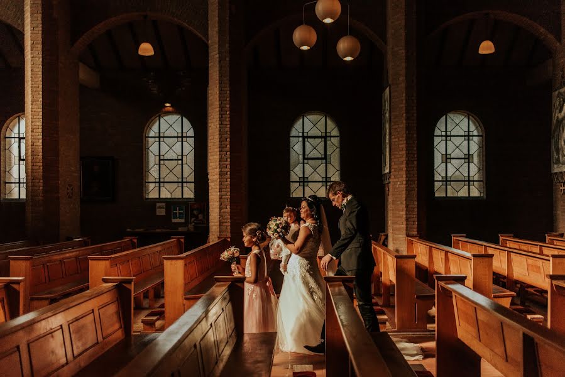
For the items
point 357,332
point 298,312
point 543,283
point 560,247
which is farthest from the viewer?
point 560,247

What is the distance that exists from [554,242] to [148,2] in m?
10.0

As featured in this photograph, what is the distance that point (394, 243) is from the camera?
32.4ft

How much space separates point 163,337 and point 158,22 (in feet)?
37.8

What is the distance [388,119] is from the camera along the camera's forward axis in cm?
1031

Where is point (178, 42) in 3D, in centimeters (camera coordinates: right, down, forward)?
(-292, -409, 1284)

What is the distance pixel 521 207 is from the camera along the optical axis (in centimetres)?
1327

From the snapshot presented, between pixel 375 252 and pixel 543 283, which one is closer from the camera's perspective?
pixel 543 283

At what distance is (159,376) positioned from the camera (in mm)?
1833

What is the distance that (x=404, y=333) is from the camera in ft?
18.4

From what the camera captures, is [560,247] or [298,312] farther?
[560,247]

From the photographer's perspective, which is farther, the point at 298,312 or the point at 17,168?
the point at 17,168

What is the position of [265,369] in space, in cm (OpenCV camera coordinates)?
(-12, 124, 313)

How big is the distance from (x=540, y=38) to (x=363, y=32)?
4183 mm

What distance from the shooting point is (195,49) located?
13062 millimetres

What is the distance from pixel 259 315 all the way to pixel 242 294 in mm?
970

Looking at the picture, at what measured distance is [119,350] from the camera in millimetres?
3492

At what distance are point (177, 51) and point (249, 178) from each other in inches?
164

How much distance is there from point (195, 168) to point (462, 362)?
11.0 m

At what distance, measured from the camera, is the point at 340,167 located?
44.1 feet

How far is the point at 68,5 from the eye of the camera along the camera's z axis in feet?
34.5

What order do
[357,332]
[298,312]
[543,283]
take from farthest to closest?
1. [543,283]
2. [298,312]
3. [357,332]

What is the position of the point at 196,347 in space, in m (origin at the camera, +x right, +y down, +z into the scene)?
(-0.47, 0.88, 2.53)
